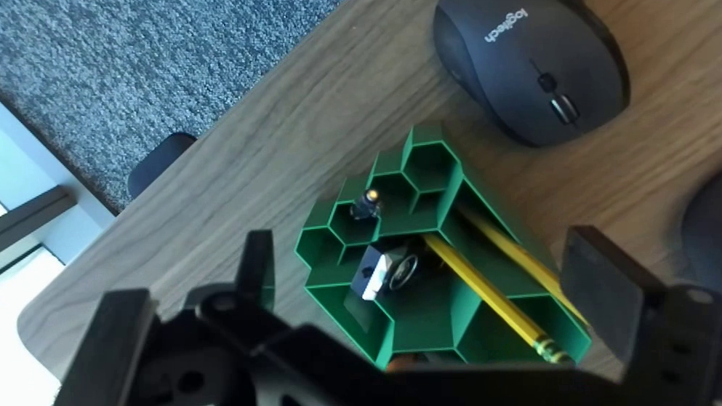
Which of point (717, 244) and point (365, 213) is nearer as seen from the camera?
point (365, 213)

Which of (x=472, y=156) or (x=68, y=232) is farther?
(x=68, y=232)

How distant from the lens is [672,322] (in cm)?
10.7

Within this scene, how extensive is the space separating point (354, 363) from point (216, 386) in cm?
4.0

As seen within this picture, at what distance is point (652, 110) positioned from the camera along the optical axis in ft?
0.94

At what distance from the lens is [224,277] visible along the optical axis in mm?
358

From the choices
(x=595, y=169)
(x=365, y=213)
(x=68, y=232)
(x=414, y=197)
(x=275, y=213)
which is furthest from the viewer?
(x=68, y=232)

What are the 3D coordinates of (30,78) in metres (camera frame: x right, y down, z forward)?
(-0.711, -0.269, 1.099)

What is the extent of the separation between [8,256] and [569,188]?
1135 mm

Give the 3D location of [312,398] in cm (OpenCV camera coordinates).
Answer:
(-0.8, 3.0, 8.3)

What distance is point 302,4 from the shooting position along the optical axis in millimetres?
989

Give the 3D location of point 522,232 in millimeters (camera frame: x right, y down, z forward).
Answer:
(80, 15, 272)

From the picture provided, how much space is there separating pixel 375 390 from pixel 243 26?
1.03 m

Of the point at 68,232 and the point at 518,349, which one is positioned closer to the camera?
the point at 518,349

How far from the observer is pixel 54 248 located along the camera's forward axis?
1222 mm

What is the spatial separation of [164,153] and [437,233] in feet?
0.67

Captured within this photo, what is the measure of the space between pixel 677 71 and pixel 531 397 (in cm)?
24.7

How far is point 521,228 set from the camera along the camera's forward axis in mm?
277

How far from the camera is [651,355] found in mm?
95

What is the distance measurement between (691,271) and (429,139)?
0.17m

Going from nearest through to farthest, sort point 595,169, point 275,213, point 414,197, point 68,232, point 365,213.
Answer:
point 365,213 → point 414,197 → point 595,169 → point 275,213 → point 68,232

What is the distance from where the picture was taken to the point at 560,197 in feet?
1.01

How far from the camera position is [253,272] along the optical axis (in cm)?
12.8
